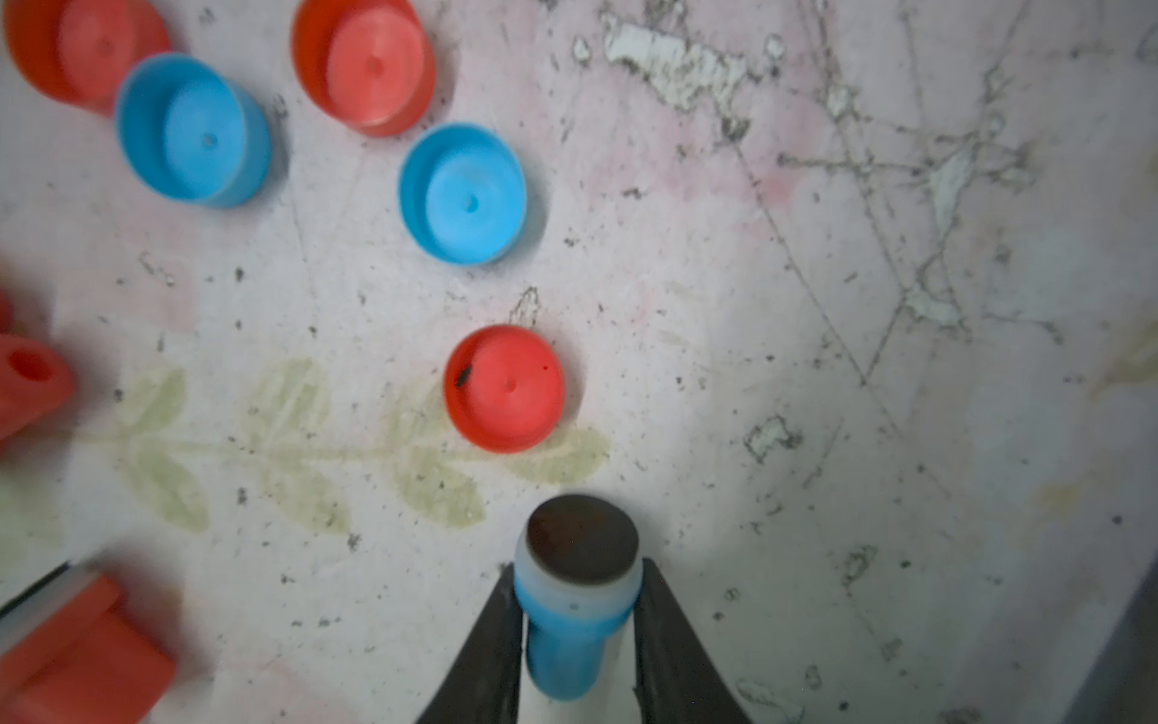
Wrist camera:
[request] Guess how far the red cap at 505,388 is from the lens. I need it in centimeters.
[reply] approximately 9.3cm
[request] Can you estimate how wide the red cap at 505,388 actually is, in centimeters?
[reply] approximately 2.7cm
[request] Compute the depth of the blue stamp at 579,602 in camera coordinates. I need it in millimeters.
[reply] approximately 75mm
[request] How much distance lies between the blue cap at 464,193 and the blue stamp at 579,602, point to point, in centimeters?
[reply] approximately 8.0cm
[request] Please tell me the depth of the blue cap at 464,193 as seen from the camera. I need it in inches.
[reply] approximately 3.5in
